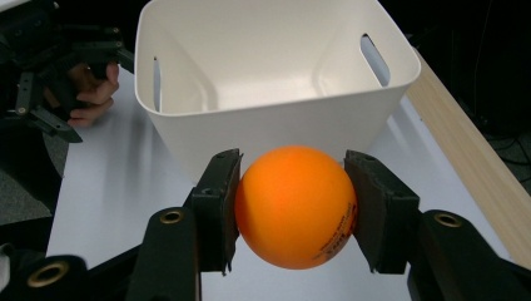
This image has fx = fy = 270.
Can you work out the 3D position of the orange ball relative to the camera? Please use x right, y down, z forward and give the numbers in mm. (8, 18, 76)
